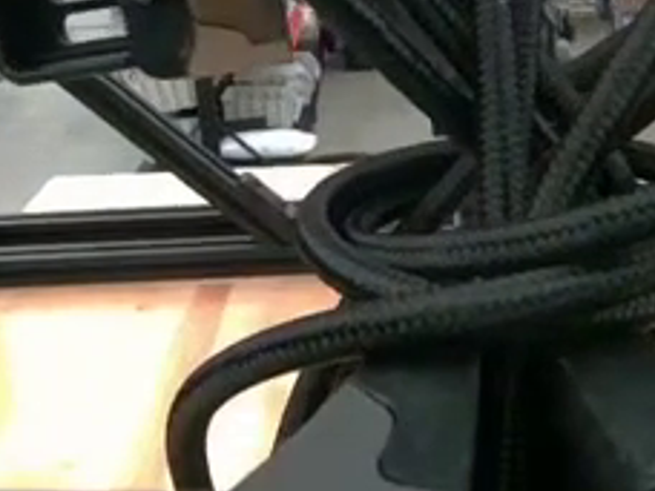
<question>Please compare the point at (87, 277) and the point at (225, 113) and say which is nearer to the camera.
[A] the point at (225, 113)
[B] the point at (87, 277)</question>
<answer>[B] the point at (87, 277)</answer>
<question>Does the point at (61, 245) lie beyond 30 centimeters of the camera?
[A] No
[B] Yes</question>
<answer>[B] Yes</answer>
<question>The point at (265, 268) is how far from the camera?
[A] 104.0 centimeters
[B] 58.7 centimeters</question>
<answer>[B] 58.7 centimeters</answer>
